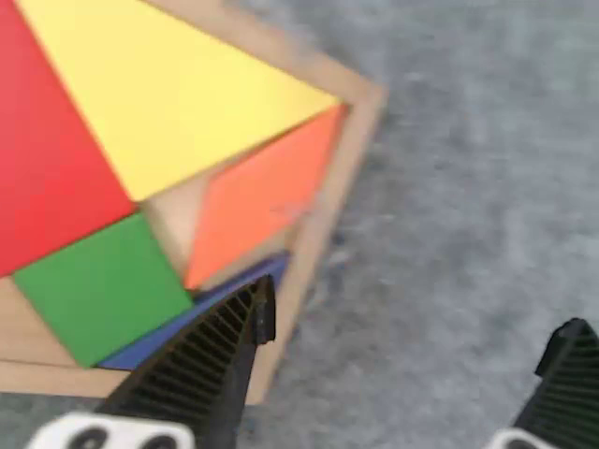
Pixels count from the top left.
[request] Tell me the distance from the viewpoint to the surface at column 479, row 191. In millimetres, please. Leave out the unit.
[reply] 189
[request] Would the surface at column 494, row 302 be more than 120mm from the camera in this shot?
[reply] Yes
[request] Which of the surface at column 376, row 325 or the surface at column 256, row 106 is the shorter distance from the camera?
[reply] surface at column 256, row 106
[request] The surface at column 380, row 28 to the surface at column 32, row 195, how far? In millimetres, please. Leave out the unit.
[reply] 120
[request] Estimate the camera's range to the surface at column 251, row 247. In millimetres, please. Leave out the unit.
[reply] 146
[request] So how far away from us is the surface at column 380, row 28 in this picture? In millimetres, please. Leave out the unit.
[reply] 146
